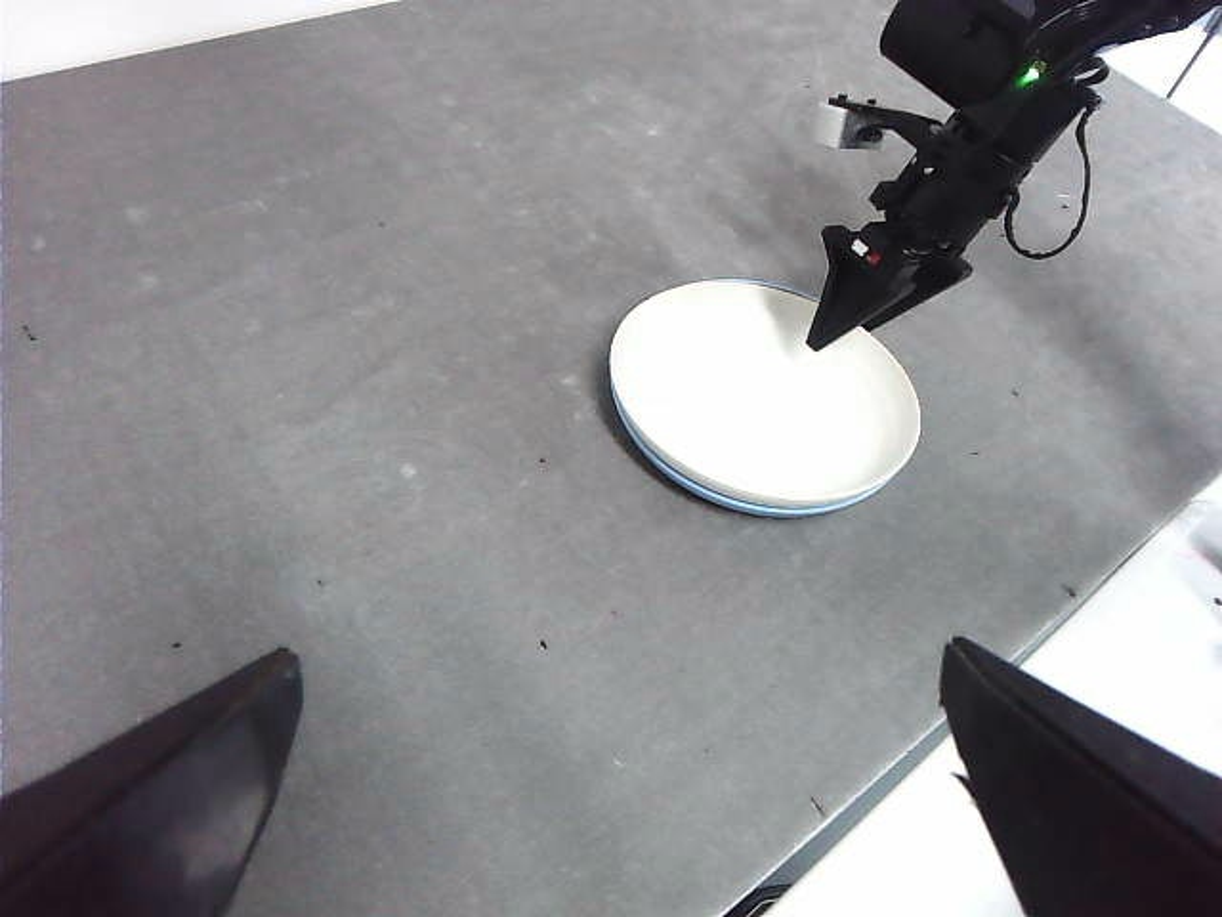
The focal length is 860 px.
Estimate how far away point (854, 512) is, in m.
0.539
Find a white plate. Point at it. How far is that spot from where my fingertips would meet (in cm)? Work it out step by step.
Where the fingertips would meet: at (632, 667), depth: about 12.3 cm
White plate: at (766, 425), depth: about 56.1 cm
Ahead = object depth - fingertip depth = 56.1 - 12.3 = 43.8 cm
Right of the fingertips: about 9.0 cm
Down from the fingertips: about -5.2 cm
Total distance = sqrt(ahead^2 + right^2 + down^2) = sqrt(43.8^2 + 9.0^2 + (-5.2)^2) = 45.0 cm
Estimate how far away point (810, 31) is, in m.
0.905
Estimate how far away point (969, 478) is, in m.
0.569
